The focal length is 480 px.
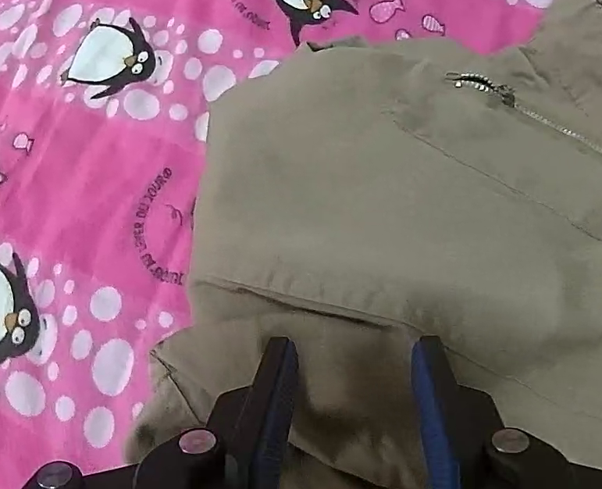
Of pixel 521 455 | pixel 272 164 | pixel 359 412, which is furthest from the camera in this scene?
pixel 272 164

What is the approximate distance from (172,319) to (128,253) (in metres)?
0.033

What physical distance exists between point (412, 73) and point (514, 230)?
0.074 m

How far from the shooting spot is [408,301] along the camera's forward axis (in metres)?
0.124

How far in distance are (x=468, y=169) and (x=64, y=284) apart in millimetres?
159

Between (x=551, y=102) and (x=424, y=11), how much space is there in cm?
8.5

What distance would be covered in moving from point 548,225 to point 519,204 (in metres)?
0.012

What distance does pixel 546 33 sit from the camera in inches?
7.94

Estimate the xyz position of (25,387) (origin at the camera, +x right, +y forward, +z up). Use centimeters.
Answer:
(-10.9, 16.1, -5.6)

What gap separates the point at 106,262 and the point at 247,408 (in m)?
0.120

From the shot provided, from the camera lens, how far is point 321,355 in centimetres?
12.4

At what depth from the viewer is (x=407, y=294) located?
0.124 meters

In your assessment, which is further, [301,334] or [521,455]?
[301,334]

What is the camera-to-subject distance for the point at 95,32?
0.731 feet

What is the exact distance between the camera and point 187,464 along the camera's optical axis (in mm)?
74

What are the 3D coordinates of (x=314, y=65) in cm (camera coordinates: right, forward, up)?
(0.4, 16.9, 6.6)

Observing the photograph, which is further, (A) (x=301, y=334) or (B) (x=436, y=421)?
(A) (x=301, y=334)

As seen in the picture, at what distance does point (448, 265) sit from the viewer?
129 mm

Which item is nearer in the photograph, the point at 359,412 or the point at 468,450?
the point at 468,450

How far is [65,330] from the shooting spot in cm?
17.2

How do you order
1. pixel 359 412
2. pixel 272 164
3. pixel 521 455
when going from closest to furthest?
1. pixel 521 455
2. pixel 359 412
3. pixel 272 164

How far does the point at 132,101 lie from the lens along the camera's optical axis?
211mm

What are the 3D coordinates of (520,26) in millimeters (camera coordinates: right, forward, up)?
(115, 218, 116)
